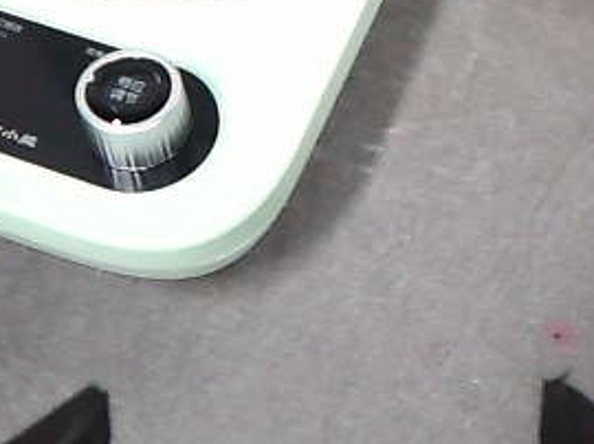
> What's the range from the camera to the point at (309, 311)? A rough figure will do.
35 centimeters
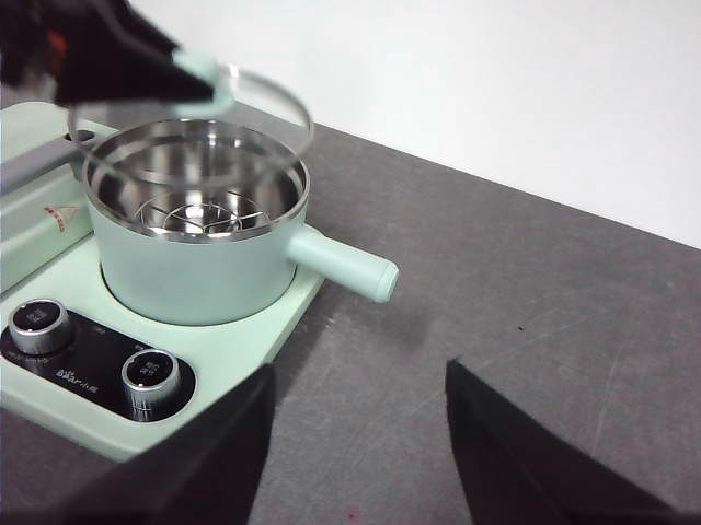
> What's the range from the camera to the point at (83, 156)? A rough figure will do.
39 centimeters
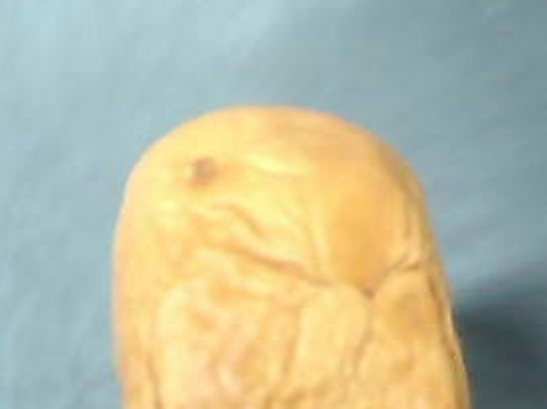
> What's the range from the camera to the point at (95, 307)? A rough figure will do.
23 centimeters
